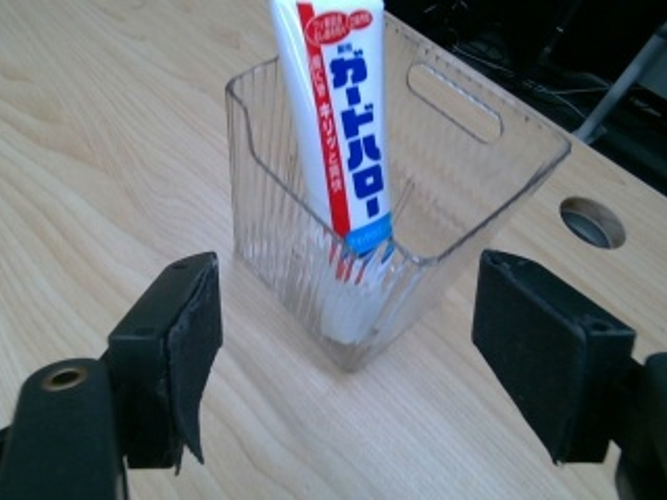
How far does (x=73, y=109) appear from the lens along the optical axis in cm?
29.4

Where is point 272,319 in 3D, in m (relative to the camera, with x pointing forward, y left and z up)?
(0.233, 0.032, -0.036)

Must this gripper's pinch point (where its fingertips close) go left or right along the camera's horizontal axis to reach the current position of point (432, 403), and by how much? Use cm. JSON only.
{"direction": "right", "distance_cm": 4.5}

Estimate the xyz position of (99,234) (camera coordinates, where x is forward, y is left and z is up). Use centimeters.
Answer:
(24.2, 12.9, 0.9)

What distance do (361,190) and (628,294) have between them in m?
0.218

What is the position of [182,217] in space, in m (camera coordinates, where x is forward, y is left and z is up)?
(0.260, 0.088, 0.019)

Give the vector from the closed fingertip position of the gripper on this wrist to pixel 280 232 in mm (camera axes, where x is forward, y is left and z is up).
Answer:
(84, 27, 14)

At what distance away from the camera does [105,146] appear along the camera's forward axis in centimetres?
28.1

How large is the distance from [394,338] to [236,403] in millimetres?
84

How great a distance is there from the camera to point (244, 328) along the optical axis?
0.746 feet

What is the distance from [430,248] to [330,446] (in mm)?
124

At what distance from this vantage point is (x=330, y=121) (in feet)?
0.543

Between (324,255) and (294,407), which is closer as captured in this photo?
(324,255)

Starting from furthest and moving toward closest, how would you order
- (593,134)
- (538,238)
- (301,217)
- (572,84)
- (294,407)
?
(572,84) > (593,134) > (538,238) > (294,407) > (301,217)

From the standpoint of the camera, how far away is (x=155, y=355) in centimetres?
6.5

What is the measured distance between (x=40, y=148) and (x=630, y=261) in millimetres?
390

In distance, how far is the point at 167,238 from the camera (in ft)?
0.817

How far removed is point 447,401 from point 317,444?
0.227 feet

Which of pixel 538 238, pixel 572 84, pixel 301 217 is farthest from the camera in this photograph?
pixel 572 84

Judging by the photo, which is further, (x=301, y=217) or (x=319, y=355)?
(x=319, y=355)

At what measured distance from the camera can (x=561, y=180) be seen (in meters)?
0.354

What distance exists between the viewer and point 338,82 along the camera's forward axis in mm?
161

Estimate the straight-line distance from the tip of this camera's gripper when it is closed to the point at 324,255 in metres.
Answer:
0.066

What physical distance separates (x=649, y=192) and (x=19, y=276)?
0.438m

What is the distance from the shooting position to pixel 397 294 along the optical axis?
0.548 feet

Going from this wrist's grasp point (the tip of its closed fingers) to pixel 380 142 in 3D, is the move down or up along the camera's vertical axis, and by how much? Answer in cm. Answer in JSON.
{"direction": "up", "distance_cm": 4.8}

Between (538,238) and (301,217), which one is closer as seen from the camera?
(301,217)
